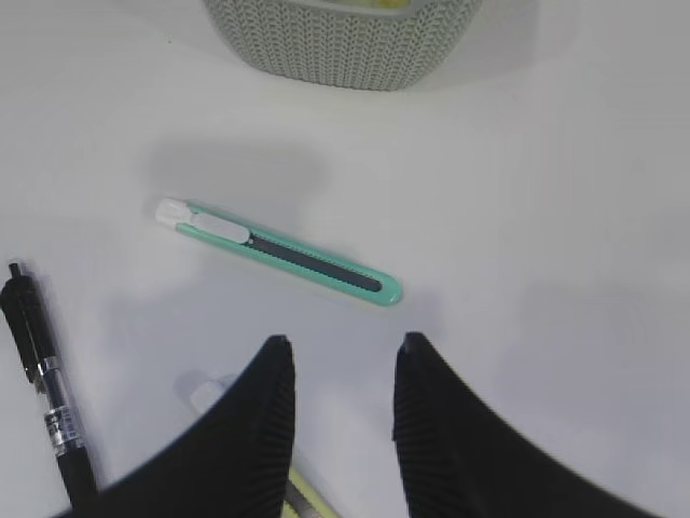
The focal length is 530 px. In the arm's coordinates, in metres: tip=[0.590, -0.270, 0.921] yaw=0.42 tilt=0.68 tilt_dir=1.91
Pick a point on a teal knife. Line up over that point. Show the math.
Teal knife: at (280, 254)
Where the gripper would land: (320, 361)
Gap right in the image ≈ -0.019 m
Gap up in the image ≈ 0.052 m
Image right, in the arm's axes = (cos(yaw), sin(yaw)) = (cos(0.42), sin(0.42)) = (0.913, 0.408)
Image up, in the arm's axes = (-sin(yaw), cos(yaw)) = (-0.408, 0.913)
Move = gap right × image right + gap up × image up = -0.019 × (0.913, 0.408) + 0.052 × (-0.408, 0.913) = (-0.039, 0.040) m
New position = tip + move = (0.590, -0.270) + (-0.039, 0.040) = (0.551, -0.230) m
Distance to move = √((-0.039)² + 0.040²) = 0.056 m
Lined up to begin with (within 0.02 m)? 0.056 ≥ 0.02, so no
